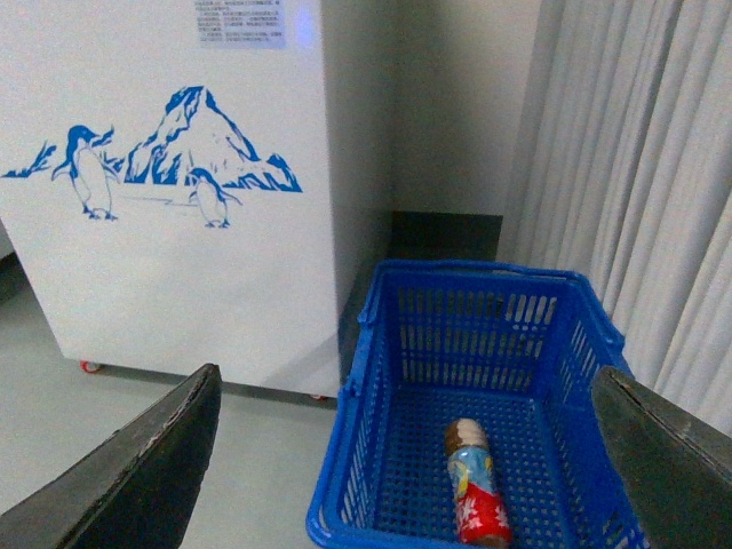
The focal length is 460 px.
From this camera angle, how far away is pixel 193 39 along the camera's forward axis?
0.469 m

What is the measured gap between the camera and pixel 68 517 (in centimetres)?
6.0

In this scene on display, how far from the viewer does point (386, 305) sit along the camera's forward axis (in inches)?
27.28

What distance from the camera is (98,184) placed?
1.889 ft

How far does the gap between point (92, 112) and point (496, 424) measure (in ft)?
2.305

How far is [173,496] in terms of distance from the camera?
80 mm

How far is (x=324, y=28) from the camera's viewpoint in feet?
1.494

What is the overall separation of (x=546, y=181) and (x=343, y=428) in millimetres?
674

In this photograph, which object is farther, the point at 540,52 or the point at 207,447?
the point at 540,52

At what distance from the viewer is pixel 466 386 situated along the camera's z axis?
0.775 metres

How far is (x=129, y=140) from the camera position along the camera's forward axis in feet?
1.762

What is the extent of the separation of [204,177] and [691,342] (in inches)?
21.79

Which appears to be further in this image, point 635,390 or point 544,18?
point 544,18

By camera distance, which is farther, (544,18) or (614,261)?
(544,18)

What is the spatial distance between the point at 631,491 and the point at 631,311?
0.571m

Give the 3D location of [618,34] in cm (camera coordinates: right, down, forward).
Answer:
(30.4, -29.6, 54.3)

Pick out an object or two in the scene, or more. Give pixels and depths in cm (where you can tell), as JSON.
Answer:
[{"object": "drink", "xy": [471, 498], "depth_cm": 57.5}, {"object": "blue basket", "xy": [378, 379]}]

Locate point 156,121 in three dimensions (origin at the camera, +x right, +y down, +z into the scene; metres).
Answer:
(-0.242, -0.182, 0.520)
